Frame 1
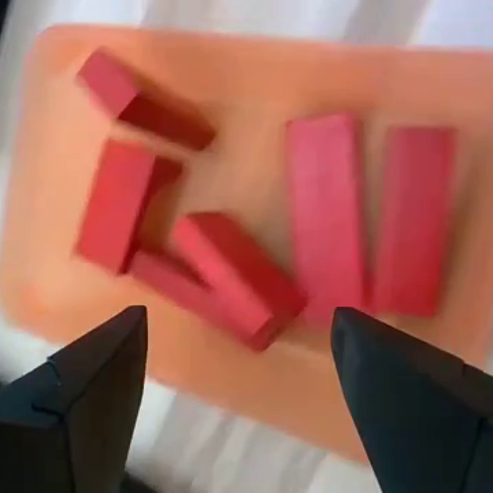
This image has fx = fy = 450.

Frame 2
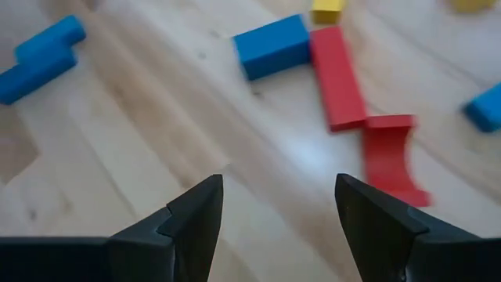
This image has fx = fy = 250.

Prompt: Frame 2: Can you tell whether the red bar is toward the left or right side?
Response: Right.

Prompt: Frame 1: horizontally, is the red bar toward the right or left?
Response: Right.

